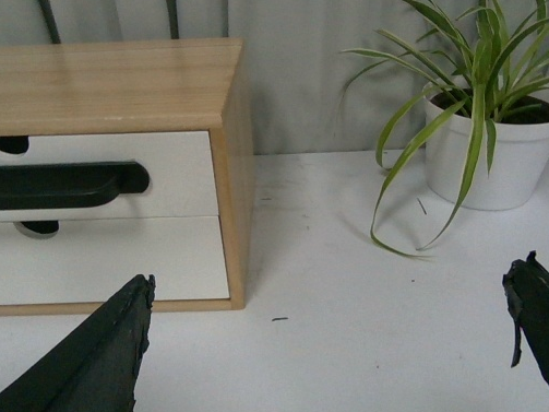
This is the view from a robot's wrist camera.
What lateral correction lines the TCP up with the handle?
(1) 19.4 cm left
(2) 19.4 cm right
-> 1
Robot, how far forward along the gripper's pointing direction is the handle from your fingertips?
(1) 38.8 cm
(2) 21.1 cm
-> 2
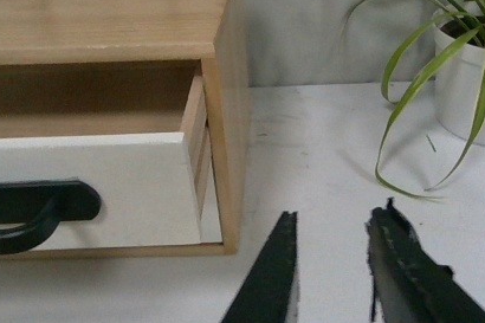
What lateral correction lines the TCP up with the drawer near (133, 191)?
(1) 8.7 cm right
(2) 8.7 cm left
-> 2
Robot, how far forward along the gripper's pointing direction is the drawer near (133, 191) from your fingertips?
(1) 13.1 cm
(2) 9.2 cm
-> 1
